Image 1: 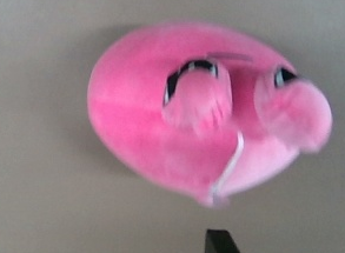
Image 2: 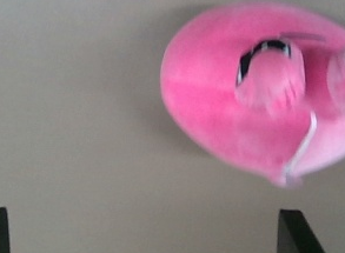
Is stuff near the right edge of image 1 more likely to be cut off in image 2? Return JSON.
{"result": "yes"}

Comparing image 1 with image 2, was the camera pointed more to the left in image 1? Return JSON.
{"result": "no"}

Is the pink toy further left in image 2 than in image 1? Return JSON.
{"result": "no"}

